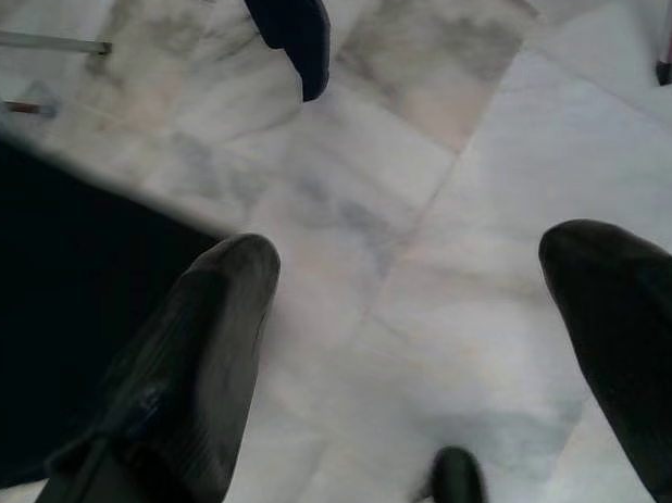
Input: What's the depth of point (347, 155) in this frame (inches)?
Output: 30.8 in
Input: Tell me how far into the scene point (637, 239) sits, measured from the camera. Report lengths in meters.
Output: 0.080 m
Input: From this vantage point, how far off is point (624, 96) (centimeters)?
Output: 66.6 cm
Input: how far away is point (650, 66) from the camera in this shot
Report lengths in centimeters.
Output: 66.8 cm
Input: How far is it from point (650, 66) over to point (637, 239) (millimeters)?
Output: 782 mm
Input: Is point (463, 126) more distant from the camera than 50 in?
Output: no
